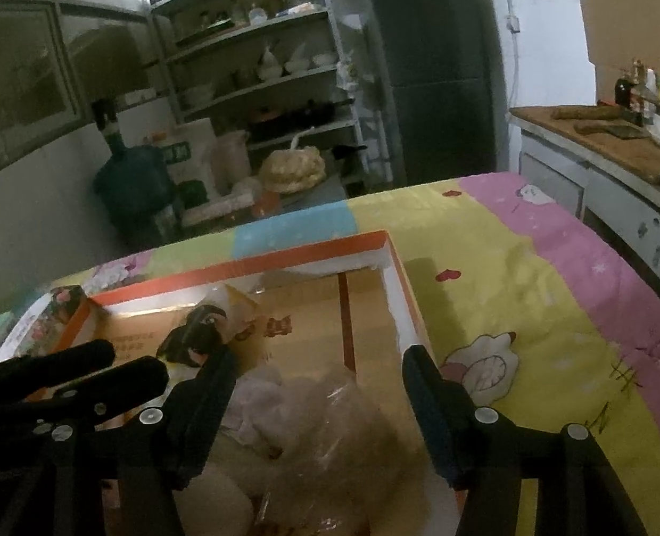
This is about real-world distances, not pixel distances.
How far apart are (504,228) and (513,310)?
0.104m

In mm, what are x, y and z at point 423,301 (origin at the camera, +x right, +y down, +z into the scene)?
(63, 22, 216)

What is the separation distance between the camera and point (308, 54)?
162.7 cm

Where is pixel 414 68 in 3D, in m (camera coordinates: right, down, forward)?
(0.448, -1.035, 1.441)

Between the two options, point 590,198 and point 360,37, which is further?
point 360,37

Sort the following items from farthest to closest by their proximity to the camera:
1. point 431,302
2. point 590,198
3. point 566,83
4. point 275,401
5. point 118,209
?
point 566,83
point 118,209
point 590,198
point 431,302
point 275,401

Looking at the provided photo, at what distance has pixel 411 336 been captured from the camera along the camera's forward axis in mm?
179

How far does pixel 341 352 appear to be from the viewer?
0.639 ft

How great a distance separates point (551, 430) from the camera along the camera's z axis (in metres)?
0.118

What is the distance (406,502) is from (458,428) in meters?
0.077

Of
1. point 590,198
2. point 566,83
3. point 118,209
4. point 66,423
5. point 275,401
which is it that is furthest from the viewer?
point 566,83

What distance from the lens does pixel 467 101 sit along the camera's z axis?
1.580 meters

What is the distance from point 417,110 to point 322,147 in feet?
2.107

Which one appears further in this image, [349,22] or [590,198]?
[349,22]

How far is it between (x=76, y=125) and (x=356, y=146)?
151.9 cm

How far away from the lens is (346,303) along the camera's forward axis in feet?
0.750

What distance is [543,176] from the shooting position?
81.8 cm

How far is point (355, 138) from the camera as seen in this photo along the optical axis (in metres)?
1.908

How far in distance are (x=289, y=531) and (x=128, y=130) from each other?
148.8 centimetres

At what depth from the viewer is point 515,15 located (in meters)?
1.114

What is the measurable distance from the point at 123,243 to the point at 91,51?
96.4 cm

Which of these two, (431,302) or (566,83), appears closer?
(431,302)

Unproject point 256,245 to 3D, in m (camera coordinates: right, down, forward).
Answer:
(-0.077, -0.024, 0.338)
